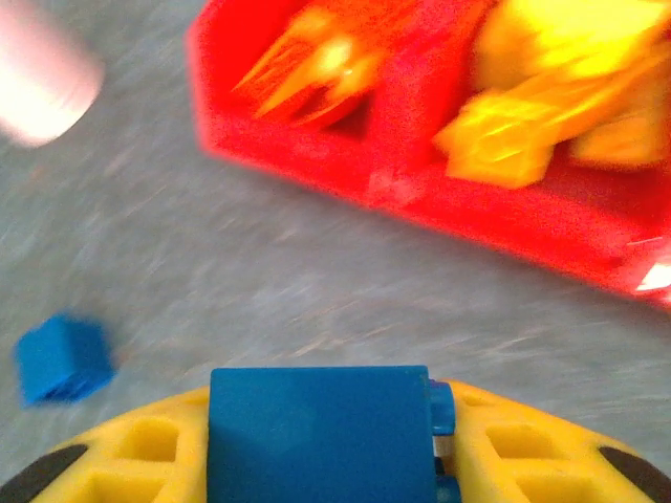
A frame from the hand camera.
the point at (527, 393) vs the point at (198, 199) nearer: The point at (527, 393)
the point at (414, 61) depth value: 0.169 m
nearest to cam (the point at (594, 356)|the point at (118, 310)): The point at (594, 356)
the point at (102, 31) z-depth: 0.365 m
range to the point at (619, 423): 0.176 m
